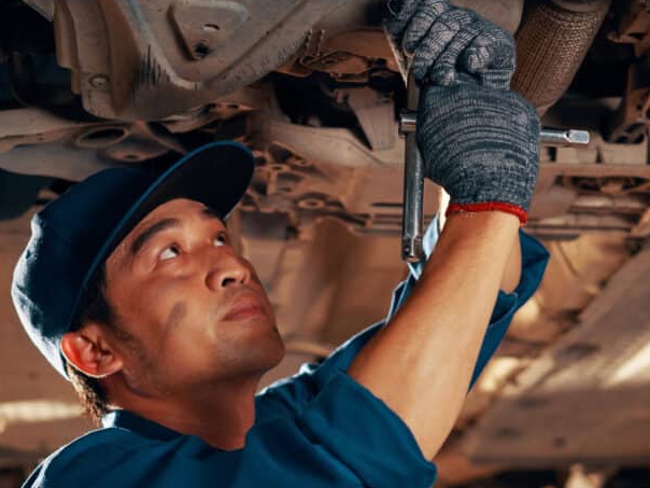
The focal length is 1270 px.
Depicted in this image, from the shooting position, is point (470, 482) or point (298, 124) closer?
point (298, 124)

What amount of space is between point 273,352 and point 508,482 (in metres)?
4.44

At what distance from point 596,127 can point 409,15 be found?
82 cm

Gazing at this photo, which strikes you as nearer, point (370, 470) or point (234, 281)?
point (370, 470)

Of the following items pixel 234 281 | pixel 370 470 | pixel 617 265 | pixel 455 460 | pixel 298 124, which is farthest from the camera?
pixel 455 460

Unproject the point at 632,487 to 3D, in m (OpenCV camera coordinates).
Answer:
(1.34, 1.06, 5.46)

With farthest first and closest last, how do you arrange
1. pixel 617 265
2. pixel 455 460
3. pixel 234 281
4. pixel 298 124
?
pixel 455 460, pixel 617 265, pixel 298 124, pixel 234 281

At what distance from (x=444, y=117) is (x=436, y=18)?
207 millimetres

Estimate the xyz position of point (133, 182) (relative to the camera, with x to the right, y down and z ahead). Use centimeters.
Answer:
(-29, -9, 198)

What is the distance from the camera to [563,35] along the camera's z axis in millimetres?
2023

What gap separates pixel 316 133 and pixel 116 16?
23.4 inches

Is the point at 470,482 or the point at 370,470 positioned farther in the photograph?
the point at 470,482

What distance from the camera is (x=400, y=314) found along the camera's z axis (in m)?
1.46

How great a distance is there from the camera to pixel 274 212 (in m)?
3.05

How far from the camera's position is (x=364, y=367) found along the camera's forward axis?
1.42m

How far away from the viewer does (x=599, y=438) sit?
4.67 metres

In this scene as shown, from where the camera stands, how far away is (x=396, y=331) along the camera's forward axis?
144cm

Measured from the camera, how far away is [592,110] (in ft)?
8.24

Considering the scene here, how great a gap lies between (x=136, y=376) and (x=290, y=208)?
117 centimetres

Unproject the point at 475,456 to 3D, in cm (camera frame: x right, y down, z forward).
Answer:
(57, 81, 480)

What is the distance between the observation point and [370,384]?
55.3 inches

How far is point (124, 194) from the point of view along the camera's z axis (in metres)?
1.96

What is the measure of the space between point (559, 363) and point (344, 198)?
4.68ft
